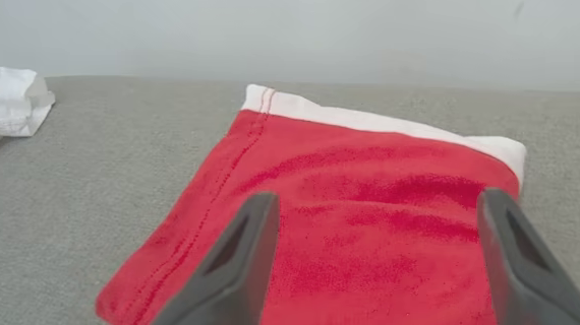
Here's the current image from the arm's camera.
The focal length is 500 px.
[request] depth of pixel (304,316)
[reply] Looks like 18.4 cm.
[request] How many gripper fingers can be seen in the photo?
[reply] Two gripper fingers
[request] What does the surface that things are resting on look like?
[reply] It is a flat, gray surface with a slightly speckled look.
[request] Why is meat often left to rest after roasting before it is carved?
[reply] Resting helps the meat hold on to its juices when it is cut.
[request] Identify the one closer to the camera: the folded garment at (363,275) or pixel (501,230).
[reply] Pixel (501,230).
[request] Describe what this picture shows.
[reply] A red piece of fabric with a white edge lies flat between dark gripper fingers, with part of a crumpled white item at the left edge.
